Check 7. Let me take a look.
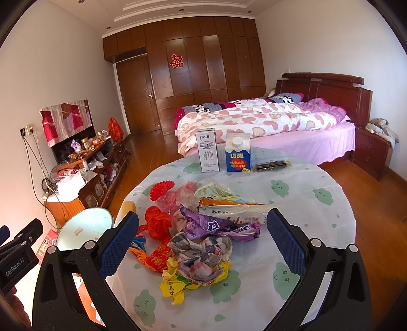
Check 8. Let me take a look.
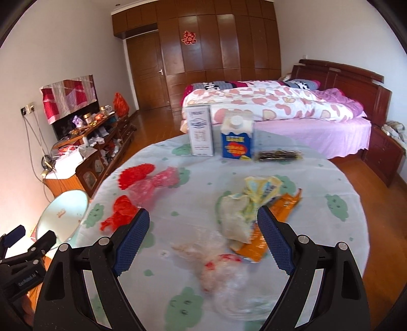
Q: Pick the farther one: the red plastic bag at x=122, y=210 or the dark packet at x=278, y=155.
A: The dark packet
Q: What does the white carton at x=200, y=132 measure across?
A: 58mm
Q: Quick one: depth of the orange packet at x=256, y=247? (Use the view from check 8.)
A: 172mm
